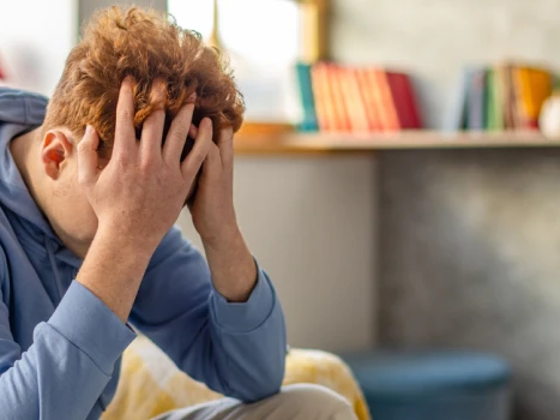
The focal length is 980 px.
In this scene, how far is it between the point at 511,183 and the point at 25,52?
1.72 m

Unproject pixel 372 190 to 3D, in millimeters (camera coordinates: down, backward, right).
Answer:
(-73, -3639, 340)

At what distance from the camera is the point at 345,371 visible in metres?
1.81

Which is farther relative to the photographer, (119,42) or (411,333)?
(411,333)

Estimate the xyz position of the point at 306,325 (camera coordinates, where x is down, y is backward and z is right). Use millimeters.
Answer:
(390, -3318, 89)

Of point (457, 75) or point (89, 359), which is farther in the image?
point (457, 75)

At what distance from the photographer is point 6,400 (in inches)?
40.5

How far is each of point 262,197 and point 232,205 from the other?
180 centimetres

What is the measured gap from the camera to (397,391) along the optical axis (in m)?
2.74

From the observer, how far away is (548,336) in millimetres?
3359

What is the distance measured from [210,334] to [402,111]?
209 centimetres

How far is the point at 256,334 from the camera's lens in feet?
4.37

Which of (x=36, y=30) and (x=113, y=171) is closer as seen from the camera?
(x=113, y=171)

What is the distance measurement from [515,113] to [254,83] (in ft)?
2.82

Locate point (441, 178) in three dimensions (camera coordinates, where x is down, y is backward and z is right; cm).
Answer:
(-11, -351, 57)

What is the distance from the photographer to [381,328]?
3.72 m

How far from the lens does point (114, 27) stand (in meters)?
1.17

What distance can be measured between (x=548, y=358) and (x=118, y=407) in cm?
209

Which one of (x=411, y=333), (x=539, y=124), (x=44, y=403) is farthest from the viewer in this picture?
(x=411, y=333)

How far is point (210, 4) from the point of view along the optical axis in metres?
2.93

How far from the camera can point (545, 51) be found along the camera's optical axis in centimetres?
326

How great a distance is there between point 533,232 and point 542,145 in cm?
29

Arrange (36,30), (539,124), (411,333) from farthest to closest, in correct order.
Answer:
(411,333)
(539,124)
(36,30)
